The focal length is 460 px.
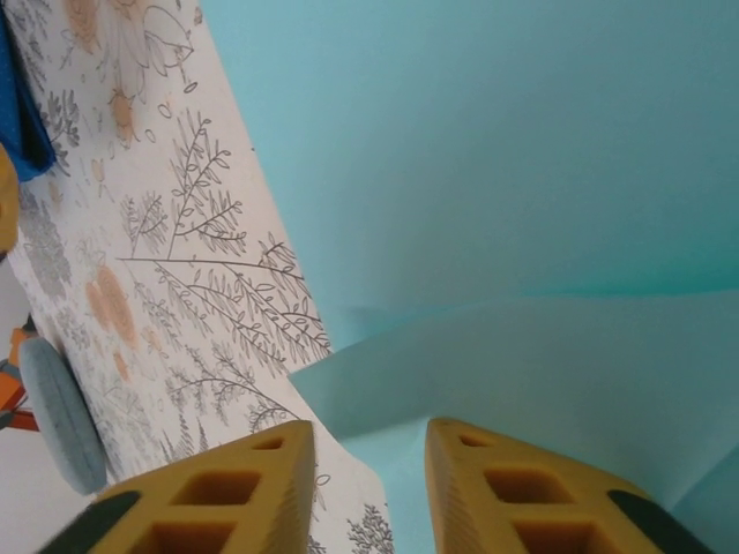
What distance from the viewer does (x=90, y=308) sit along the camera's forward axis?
0.28 m

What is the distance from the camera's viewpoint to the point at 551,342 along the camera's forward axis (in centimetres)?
6.6

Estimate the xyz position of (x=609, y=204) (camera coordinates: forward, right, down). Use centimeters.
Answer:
(5.6, 3.0, -0.9)

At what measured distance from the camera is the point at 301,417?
5.18 inches

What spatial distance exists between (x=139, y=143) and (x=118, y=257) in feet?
0.26

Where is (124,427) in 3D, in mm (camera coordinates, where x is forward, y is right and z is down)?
(332, -181, 111)

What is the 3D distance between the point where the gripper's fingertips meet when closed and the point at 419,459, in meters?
0.01

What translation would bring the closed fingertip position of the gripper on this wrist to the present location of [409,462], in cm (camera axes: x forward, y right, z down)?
(0.4, 0.8, 0.6)

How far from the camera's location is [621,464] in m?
0.06

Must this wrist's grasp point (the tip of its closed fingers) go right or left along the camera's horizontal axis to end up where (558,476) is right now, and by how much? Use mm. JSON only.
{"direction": "right", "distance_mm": 28}

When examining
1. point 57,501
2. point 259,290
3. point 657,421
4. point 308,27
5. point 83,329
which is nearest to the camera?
point 657,421

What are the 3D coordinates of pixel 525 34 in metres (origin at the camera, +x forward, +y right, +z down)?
(0.057, 0.020, -0.030)

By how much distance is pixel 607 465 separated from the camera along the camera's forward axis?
0.215ft

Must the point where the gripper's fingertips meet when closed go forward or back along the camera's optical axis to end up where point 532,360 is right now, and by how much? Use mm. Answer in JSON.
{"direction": "back", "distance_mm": 25}

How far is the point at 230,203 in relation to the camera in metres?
0.12

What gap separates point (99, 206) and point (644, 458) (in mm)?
220

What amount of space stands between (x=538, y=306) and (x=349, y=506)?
0.09 metres

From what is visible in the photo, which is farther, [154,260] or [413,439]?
[154,260]

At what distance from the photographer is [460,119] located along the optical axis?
0.07m

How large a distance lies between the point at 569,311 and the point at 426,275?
2.6 centimetres

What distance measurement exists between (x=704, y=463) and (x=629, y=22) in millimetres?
53

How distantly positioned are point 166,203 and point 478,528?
0.445ft

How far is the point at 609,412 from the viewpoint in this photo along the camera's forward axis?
63 mm

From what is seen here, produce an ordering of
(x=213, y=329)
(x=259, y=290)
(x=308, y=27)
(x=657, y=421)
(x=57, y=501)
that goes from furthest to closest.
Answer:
(x=57, y=501) → (x=213, y=329) → (x=259, y=290) → (x=308, y=27) → (x=657, y=421)

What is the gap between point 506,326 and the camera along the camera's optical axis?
70 mm

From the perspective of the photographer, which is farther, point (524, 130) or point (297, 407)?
point (297, 407)

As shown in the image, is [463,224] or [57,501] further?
[57,501]
